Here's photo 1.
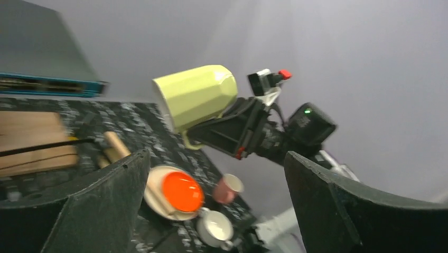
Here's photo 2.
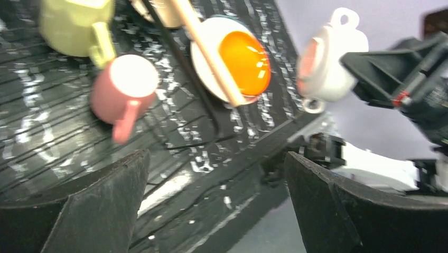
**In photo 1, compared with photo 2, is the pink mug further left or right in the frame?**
Right

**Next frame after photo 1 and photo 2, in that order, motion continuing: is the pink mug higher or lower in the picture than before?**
Higher

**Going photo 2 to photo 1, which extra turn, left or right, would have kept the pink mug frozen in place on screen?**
Right

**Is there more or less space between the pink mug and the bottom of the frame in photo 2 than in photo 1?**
More

